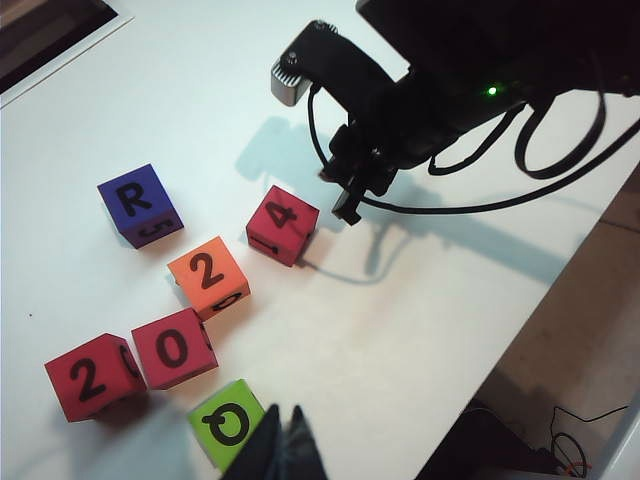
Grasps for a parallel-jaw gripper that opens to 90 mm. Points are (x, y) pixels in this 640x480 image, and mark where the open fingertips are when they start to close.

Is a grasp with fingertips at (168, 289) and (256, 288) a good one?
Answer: Yes

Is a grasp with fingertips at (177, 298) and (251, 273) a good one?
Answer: Yes

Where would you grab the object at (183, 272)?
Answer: [[172, 304], [223, 325]]

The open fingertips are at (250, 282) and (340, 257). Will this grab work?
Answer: No

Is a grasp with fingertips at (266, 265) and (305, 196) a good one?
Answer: Yes

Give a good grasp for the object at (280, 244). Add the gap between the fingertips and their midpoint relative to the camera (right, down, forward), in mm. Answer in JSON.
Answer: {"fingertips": [[249, 210], [318, 247]], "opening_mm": 75, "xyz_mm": [-43, -12, 432]}

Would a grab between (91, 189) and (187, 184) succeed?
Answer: Yes

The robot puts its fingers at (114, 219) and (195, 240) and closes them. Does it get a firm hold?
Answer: No

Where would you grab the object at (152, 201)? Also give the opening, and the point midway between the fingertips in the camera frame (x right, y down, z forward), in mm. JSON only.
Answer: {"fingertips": [[107, 226], [180, 194]], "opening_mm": 72, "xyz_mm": [-176, -30, 436]}

